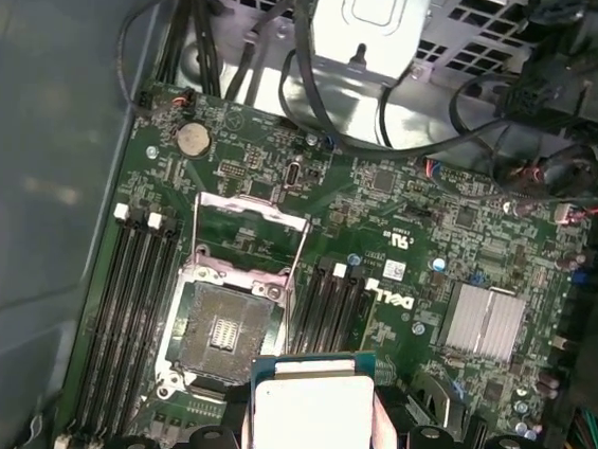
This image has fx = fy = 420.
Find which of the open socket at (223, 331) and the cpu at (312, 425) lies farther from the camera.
The open socket.

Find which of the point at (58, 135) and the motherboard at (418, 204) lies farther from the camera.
The motherboard at (418, 204).

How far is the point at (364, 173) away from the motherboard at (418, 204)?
1.6 in.

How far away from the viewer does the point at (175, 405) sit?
10.5 in.

